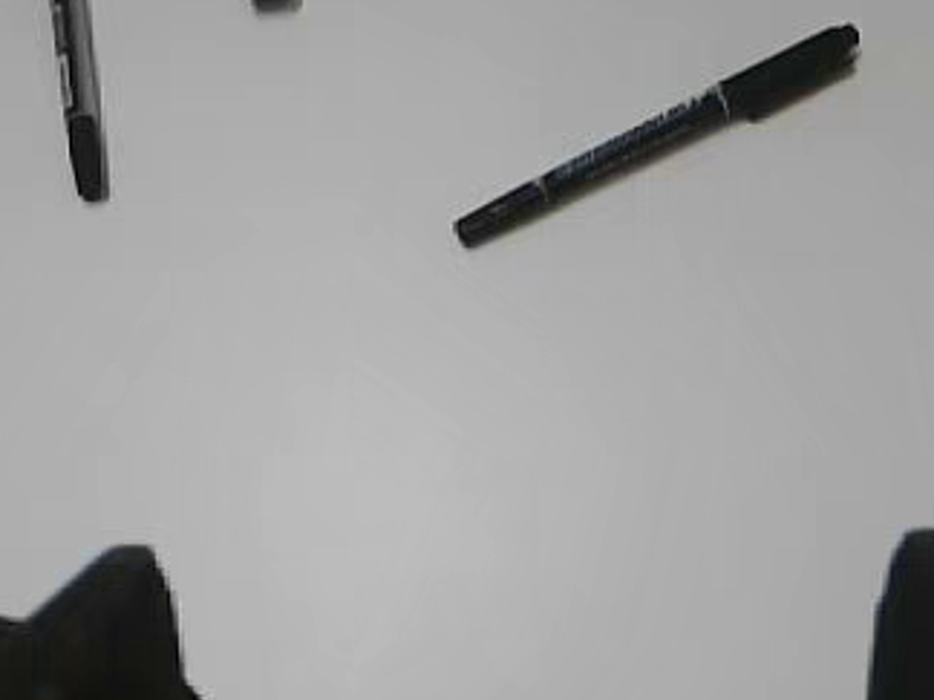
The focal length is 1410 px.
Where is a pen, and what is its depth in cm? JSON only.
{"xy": [655, 136], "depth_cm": 41.8}
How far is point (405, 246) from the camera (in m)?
0.412
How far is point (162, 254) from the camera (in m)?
0.416
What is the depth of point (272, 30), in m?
0.457
